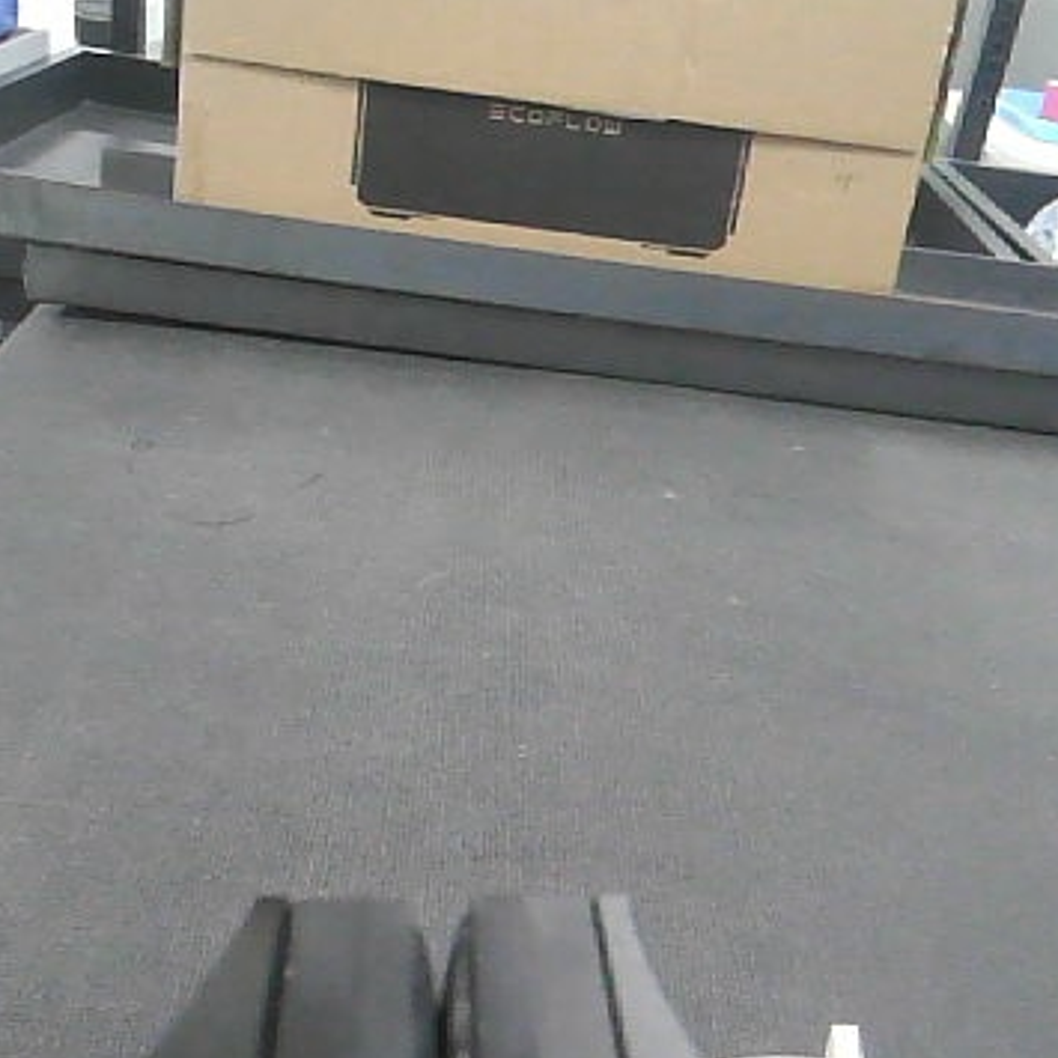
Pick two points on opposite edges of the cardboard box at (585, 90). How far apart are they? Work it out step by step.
Physical span ≈ 45.9 cm
Edge pixels: (182, 70), (932, 108)
Span in the image = √((932 - 182)² + (108 - 70)²) = 751 px
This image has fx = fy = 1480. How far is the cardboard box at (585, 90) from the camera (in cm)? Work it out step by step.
Depth = focal length · physical span / span in the image = 1480 · 45.9 / 751 = 90.5 cm
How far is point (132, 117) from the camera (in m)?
1.804
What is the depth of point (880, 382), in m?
0.957
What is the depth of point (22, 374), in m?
0.886
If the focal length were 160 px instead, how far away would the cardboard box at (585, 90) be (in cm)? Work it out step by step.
Depth = focal length · physical span / span in the image = 160 · 45.9 / 751 = 9.8 cm
